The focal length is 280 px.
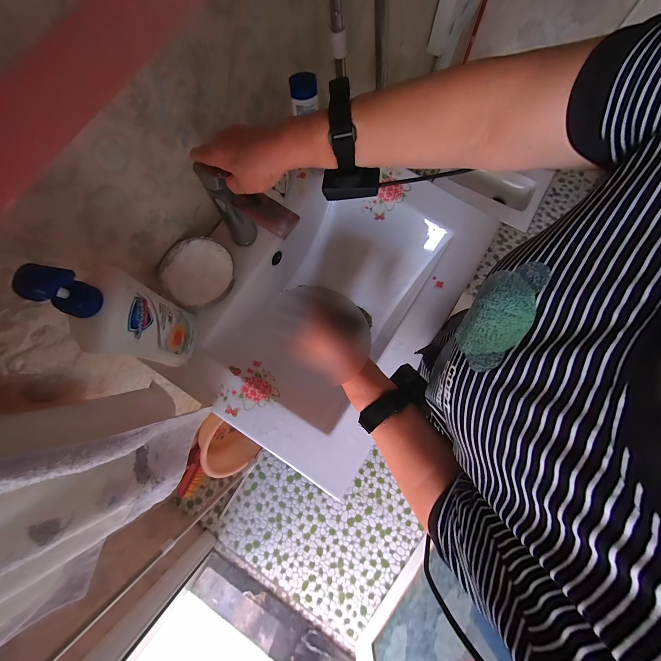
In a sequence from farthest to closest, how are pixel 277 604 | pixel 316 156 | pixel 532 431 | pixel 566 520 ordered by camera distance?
1. pixel 277 604
2. pixel 316 156
3. pixel 532 431
4. pixel 566 520

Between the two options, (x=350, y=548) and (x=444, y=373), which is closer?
(x=444, y=373)

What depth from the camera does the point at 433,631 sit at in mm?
809

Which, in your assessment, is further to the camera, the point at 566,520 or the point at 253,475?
the point at 253,475

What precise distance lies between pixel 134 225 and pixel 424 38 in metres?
1.170

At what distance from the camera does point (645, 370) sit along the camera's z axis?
13.4 centimetres

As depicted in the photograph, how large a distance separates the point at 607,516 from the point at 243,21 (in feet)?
2.001

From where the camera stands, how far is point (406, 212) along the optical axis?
0.573 metres

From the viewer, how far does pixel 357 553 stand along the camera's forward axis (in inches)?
44.88

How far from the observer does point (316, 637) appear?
1072 millimetres

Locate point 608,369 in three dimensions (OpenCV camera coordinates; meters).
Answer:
(0.147, 0.021, 0.148)

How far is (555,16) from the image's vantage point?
1461 mm

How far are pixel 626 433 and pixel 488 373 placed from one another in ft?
0.263

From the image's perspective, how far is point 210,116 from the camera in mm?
402

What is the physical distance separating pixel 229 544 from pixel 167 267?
1.214 metres

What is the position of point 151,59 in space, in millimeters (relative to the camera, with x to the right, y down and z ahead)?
(-198, -299, 309)

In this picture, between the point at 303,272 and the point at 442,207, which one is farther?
the point at 303,272

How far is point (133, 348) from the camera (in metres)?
0.361

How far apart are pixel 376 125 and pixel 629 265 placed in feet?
0.780

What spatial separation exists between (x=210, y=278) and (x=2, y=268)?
236 millimetres

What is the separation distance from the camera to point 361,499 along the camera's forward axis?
1.187 metres

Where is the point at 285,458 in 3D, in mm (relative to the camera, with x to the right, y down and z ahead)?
(-73, 208, 455)

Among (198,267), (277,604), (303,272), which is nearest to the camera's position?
(198,267)
